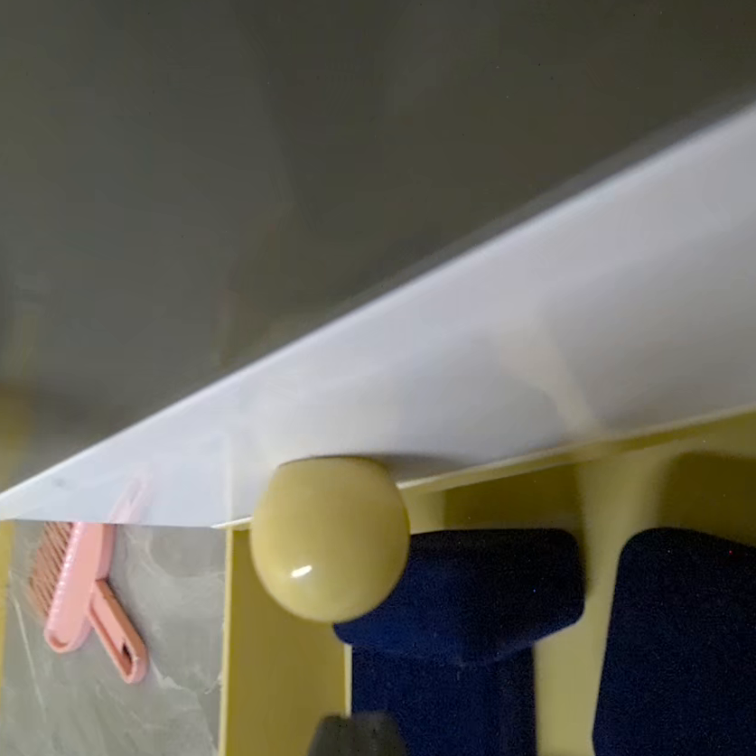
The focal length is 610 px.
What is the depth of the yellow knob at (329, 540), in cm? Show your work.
Real size ≈ 2.9 cm
Endpoints: (250, 540), (408, 540)
Apparent size = 408 - 250 = 158 px
Depth = focal length × real size / apparent size = 610 × 2.9 / 158 = 11.2 cm
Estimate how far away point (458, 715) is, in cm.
17.9
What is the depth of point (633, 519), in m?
0.173
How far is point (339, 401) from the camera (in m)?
0.081
